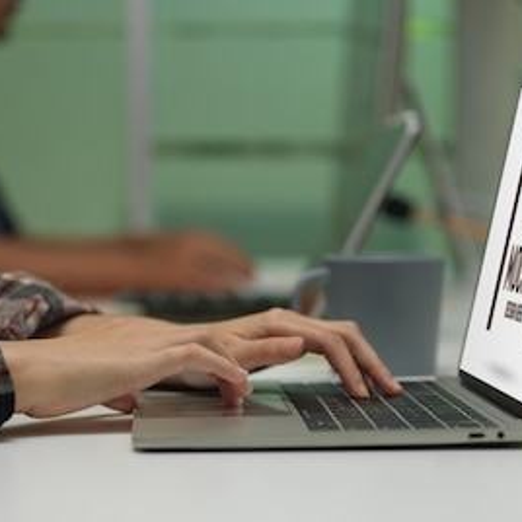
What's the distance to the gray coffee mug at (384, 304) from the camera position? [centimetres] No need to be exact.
About 130 centimetres.
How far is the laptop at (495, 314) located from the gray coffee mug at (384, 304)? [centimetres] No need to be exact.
About 18 centimetres.
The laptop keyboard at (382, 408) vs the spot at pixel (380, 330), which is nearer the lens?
The laptop keyboard at (382, 408).
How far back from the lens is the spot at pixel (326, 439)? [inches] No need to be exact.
About 39 inches.
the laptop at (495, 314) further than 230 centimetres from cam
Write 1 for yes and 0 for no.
0
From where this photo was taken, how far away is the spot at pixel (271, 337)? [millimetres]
About 1160 millimetres.
